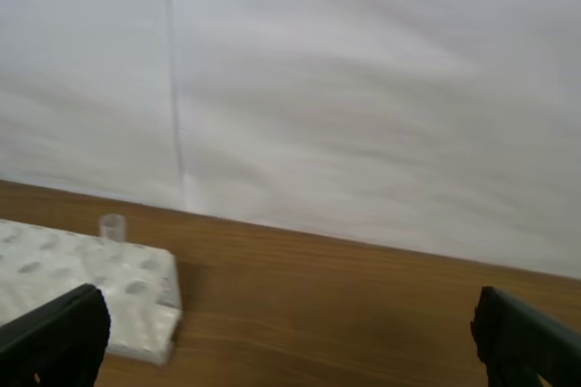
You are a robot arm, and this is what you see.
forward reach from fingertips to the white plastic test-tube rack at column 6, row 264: 0.162 meters
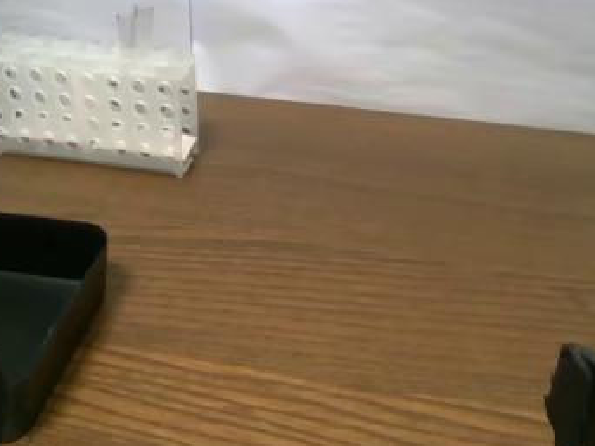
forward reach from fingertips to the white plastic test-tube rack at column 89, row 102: 0.382 meters
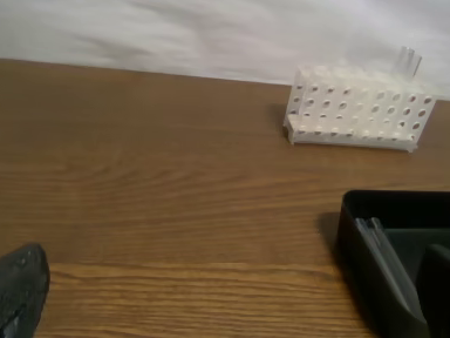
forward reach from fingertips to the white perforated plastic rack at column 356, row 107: 0.387 meters
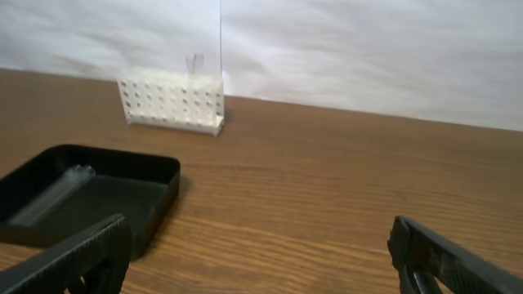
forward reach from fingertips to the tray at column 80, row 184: 0.213 meters
